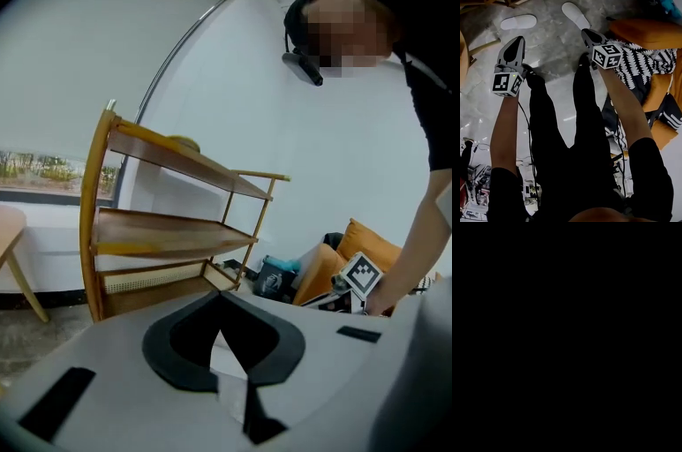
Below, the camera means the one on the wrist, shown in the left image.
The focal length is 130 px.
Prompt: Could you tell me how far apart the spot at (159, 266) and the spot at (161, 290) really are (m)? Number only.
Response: 0.136

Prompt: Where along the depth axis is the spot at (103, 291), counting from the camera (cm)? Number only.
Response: 41.1

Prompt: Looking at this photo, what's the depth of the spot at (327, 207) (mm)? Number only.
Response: 905

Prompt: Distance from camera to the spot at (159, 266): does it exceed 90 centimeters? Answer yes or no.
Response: No

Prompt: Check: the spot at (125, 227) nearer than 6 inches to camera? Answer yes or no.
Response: No

